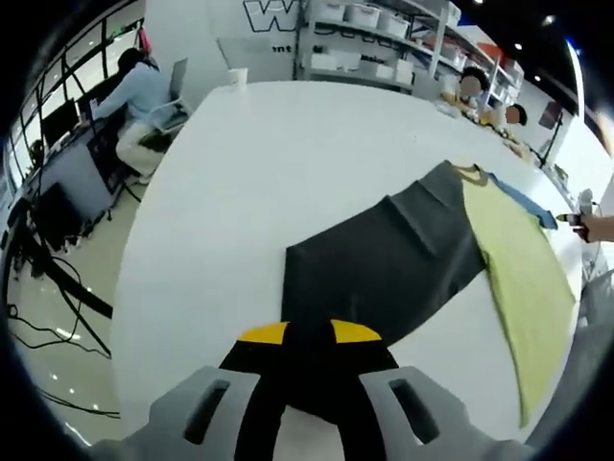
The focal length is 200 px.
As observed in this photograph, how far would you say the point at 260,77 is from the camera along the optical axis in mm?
1792

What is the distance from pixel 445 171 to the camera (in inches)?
11.11

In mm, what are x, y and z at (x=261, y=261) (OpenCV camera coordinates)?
(-41, 26, 165)

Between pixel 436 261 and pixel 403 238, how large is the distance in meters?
0.04

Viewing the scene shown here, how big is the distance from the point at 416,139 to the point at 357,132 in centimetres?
14.6

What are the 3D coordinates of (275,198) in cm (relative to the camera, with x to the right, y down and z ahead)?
(-3.7, -3.4, 21.3)

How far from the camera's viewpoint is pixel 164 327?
0.12m

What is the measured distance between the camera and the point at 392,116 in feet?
1.50

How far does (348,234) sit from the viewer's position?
185 mm

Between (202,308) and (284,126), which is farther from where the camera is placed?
(284,126)

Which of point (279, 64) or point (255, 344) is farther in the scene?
point (279, 64)

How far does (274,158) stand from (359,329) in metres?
0.24

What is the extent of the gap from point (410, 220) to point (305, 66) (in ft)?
6.40

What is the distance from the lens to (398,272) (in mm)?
162

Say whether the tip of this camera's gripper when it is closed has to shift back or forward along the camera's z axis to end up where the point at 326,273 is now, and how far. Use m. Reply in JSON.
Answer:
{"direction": "forward", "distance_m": 0.033}

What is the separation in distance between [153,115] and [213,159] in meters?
1.49

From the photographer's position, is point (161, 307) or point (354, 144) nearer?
point (161, 307)

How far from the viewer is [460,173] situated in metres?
0.29

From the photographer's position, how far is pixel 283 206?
207 mm

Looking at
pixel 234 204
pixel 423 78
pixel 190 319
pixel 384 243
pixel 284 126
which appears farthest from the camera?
pixel 423 78

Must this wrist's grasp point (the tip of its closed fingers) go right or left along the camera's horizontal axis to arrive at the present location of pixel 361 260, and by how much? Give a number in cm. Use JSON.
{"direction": "right", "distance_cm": 4.5}

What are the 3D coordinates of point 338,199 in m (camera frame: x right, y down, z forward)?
(0.030, -0.034, 0.220)

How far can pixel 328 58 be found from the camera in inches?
55.63

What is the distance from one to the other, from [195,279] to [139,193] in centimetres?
180.8

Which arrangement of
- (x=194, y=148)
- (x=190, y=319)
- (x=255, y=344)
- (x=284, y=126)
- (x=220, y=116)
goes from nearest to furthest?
(x=255, y=344), (x=190, y=319), (x=194, y=148), (x=284, y=126), (x=220, y=116)

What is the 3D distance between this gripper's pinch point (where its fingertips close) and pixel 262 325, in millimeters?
37

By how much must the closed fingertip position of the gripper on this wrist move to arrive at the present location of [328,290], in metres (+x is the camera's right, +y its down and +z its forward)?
(0.016, -0.006, 0.023)
